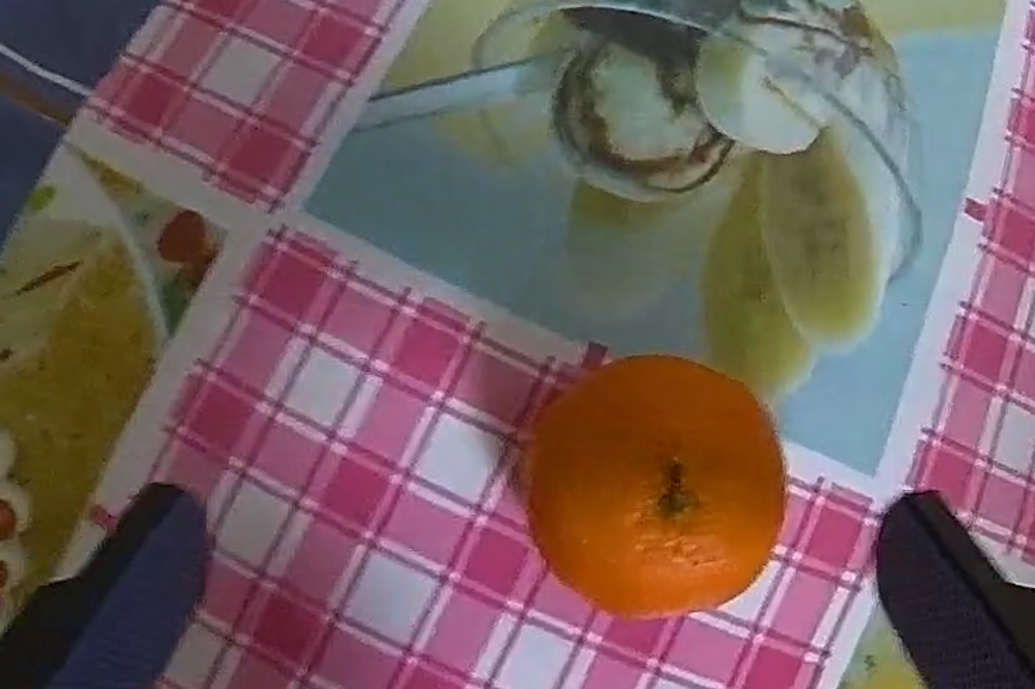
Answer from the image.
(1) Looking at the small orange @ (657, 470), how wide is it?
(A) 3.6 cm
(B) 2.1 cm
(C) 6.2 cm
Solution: (A) 3.6 cm
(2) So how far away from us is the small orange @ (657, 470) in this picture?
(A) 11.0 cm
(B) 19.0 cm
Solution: (A) 11.0 cm
